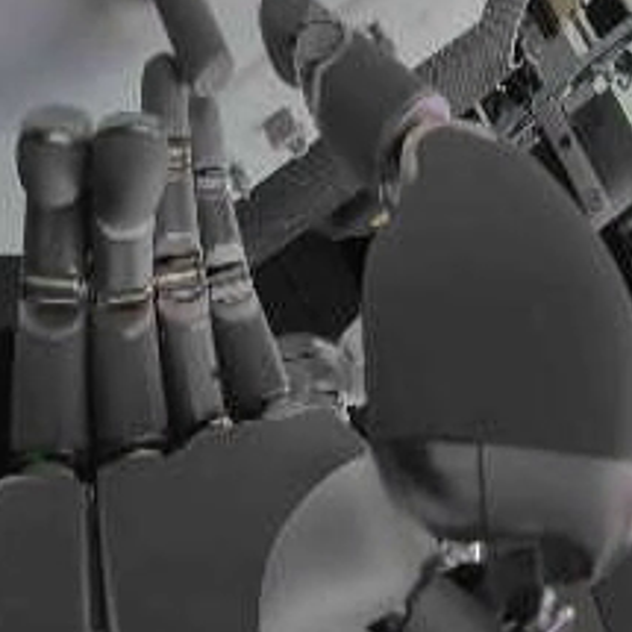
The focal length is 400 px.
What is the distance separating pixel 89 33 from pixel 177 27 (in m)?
0.049

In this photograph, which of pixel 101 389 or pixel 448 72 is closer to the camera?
pixel 101 389

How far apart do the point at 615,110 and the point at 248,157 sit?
1325mm

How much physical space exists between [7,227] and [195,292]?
0.180 metres

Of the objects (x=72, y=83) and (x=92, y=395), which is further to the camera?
(x=72, y=83)

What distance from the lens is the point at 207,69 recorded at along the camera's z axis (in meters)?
0.099

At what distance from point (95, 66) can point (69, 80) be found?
0.041 feet

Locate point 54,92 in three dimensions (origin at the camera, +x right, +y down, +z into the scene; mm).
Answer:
(-110, -68, 129)

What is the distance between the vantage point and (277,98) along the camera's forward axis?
0.237m

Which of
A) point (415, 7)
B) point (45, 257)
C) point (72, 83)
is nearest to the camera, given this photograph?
point (45, 257)

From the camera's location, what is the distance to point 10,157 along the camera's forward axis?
146mm

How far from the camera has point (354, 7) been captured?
0.611 feet

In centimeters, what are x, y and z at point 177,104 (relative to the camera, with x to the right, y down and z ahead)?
(-4.1, -4.9, 10.4)

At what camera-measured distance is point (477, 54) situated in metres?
0.401

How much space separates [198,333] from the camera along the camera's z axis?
101 millimetres

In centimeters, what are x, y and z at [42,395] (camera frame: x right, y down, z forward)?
(-6.1, 1.8, 7.8)

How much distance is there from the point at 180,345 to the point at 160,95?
5.9cm

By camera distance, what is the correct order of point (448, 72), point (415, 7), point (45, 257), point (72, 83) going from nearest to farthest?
point (45, 257) < point (72, 83) < point (415, 7) < point (448, 72)

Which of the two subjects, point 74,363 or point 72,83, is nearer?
point 74,363

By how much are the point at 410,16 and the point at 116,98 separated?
19.2 centimetres

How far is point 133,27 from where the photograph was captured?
0.126 meters

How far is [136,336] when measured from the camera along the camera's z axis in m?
0.089

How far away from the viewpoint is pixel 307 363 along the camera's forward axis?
412 millimetres
